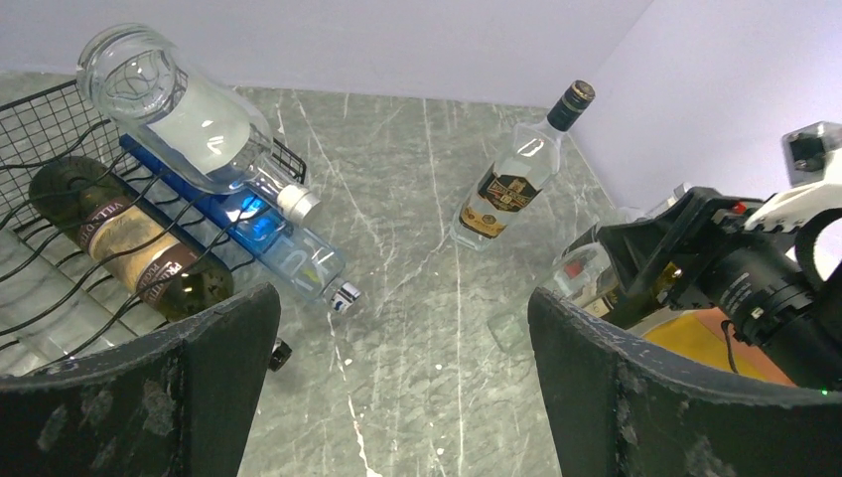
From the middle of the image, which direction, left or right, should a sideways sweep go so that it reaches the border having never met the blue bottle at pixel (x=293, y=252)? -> right
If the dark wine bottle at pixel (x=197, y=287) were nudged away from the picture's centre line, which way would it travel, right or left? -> left
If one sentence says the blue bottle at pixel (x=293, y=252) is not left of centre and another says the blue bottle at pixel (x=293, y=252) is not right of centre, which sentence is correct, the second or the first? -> the second
